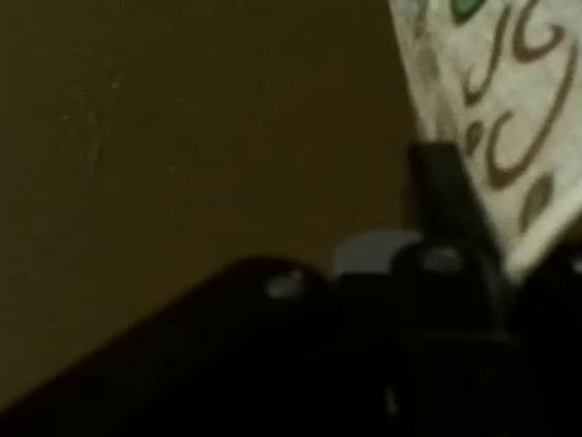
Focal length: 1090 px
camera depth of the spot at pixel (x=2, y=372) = 390 mm
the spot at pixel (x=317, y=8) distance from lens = 494 mm
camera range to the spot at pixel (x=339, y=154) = 459 mm
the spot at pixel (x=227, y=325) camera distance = 115 mm
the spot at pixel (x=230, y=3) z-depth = 486 mm
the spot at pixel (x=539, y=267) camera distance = 134 mm
